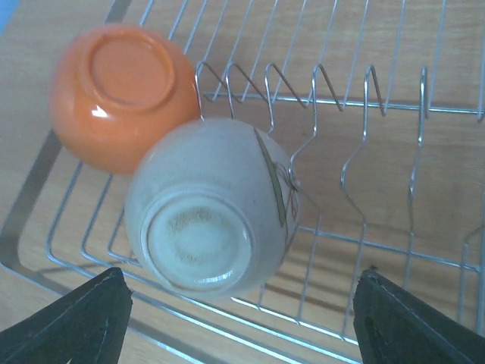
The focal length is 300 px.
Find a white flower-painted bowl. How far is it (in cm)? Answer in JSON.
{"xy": [212, 205], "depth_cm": 14.6}
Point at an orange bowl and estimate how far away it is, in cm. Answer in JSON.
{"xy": [121, 91], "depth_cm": 19.3}
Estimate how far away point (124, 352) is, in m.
0.260
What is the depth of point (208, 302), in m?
0.250
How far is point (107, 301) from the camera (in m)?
0.079
